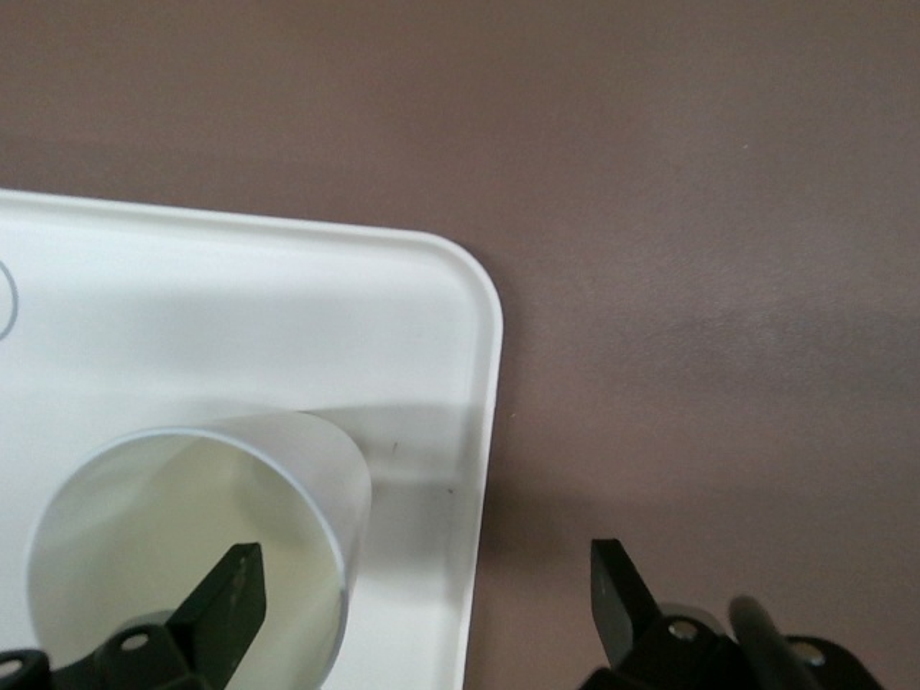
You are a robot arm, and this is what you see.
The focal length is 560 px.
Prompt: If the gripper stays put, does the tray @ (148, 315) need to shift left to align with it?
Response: No.

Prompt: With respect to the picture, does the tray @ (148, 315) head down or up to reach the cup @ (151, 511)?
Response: down

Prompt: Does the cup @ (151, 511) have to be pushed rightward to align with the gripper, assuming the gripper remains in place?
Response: Yes.

